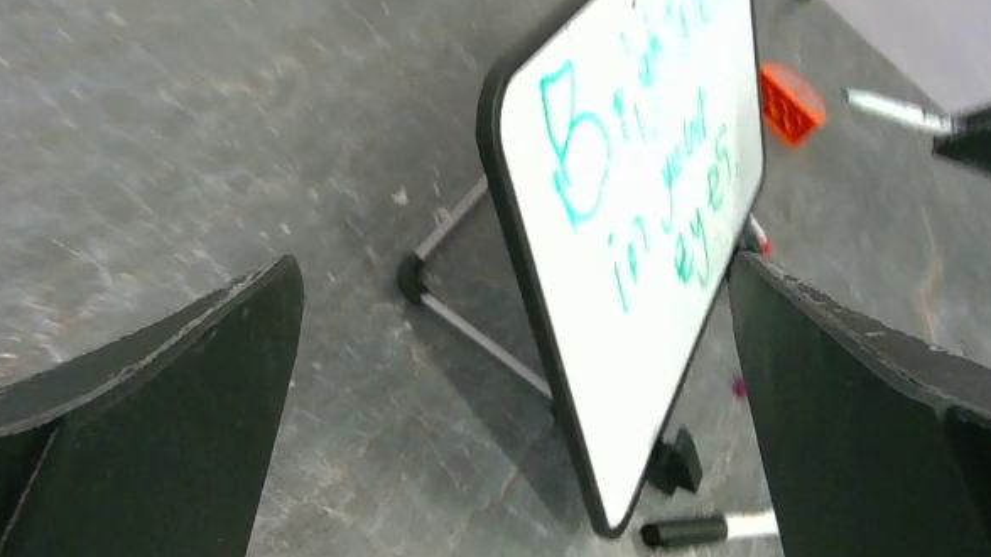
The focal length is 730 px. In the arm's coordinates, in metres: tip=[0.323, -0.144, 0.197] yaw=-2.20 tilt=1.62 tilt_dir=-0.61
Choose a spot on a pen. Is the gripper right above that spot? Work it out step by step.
Pen: pixel (676, 534)
Going straight down, the gripper lands at: (345, 543)
Gap right in the picture: about 0.143 m
Gap up in the picture: about 0.016 m
Picture right, in the arm's axes = (cos(yaw), sin(yaw)) = (cos(-2.20), sin(-2.20)) = (-0.589, -0.808)
Picture up, in the arm's axes = (-sin(yaw), cos(yaw)) = (0.808, -0.589)
Move = gap right * picture right + gap up * picture up = 0.143 * (-0.589, -0.808) + 0.016 * (0.808, -0.589) = (-0.071, -0.125) m
New position = tip + move = (0.323, -0.144) + (-0.071, -0.125) = (0.252, -0.269) m
Length of the move = sqrt((-0.071)^2 + (-0.125)^2) = 0.144 m
Lined up (within 0.02 m)? 0.144 >= 0.02, so no
